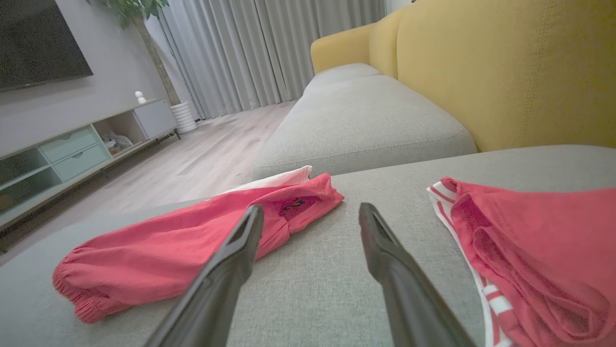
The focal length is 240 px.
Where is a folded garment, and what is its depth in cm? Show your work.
Location: (168, 246)
Edge pixels: (59, 293), (340, 194)
Size in pixels = √((340 - 59)² + (293 - 194)²) = 298 px
Physical size ≈ 29.5 cm
Distance from the camera = focal length × physical size / size in pixels = 240 × 29.5 / 298 = 23.8 cm
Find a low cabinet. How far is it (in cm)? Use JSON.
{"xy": [72, 149], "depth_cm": 169.9}
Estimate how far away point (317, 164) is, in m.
0.575
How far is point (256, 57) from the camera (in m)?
3.234
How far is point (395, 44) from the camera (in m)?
1.314
